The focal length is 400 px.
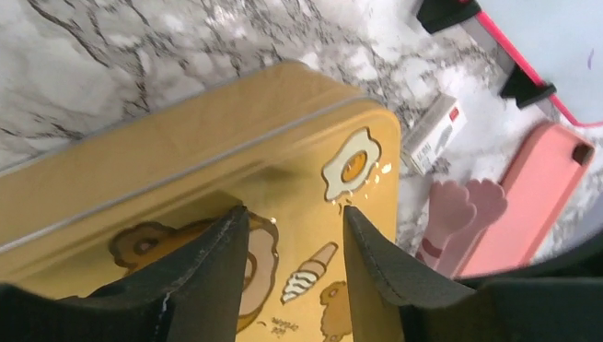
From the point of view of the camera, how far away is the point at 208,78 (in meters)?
0.186

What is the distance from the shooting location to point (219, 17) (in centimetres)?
17.6

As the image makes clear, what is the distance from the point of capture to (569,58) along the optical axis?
0.282 meters

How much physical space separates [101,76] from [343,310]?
17.7cm

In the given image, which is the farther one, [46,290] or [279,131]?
[279,131]

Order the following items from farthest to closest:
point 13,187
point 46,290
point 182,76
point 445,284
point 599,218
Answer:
point 599,218 > point 182,76 > point 13,187 > point 46,290 > point 445,284

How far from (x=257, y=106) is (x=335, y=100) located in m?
0.033

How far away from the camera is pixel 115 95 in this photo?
6.57 inches

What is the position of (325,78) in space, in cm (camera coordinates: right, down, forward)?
(1.1, -4.3, 18.4)

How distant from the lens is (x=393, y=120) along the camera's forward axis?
0.554 ft

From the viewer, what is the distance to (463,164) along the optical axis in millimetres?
366

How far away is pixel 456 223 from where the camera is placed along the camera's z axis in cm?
33.4

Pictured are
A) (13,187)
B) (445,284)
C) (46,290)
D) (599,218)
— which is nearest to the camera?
(445,284)

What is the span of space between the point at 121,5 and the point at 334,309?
185mm

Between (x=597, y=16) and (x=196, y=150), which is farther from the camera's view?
(x=597, y=16)

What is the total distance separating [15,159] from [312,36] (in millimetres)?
144

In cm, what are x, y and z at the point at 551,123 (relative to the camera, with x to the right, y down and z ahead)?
(26.9, -5.0, 41.6)

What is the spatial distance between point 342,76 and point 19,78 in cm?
15.4

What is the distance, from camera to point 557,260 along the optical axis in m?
0.243

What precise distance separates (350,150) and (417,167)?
14.5 centimetres

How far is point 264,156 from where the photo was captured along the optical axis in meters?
0.146

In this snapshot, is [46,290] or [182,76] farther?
[182,76]

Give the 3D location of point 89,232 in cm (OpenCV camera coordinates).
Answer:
(-6.6, 1.9, 12.5)
